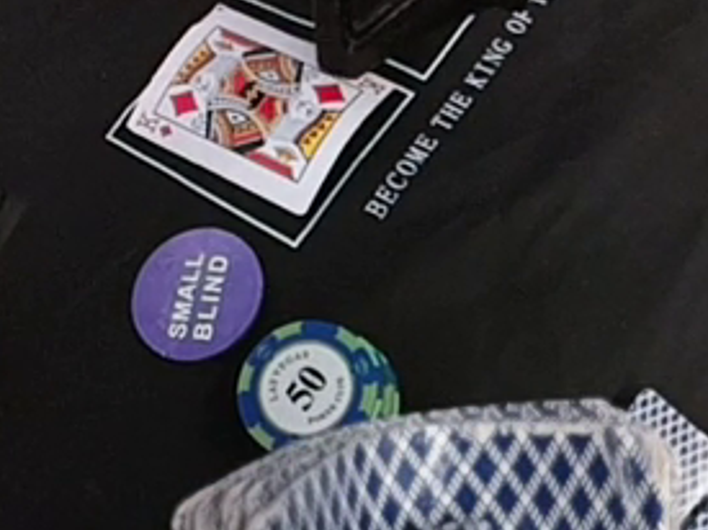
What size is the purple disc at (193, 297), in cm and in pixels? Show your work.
True span ≈ 4.6 cm
Opposite edges: (148, 344), (246, 245)
Span in the image = √((246 - 148)² + (344 - 245)²) = 139 px
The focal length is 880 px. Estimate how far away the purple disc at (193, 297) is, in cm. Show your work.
Distance = focal length × true span / span in the image = 880 × 4.6 / 139 = 29.1 cm
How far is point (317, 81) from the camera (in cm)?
29.9
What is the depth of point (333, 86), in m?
0.30
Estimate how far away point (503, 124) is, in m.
0.29
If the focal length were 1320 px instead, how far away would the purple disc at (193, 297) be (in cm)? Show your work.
Distance = focal length × true span / span in the image = 1320 × 4.6 / 139 = 43.7 cm
